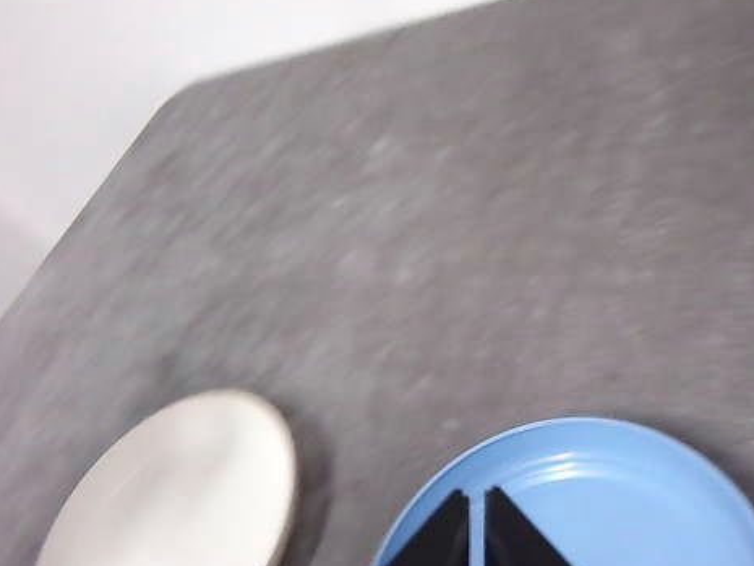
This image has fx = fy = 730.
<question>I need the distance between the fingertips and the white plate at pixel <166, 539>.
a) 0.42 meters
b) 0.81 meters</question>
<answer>a</answer>
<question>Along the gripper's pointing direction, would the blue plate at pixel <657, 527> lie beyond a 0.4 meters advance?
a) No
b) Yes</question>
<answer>a</answer>
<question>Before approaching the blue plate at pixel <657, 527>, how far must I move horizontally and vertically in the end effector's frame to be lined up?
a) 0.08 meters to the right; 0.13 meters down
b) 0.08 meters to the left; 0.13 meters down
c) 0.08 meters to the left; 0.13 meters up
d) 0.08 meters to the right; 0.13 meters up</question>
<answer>a</answer>
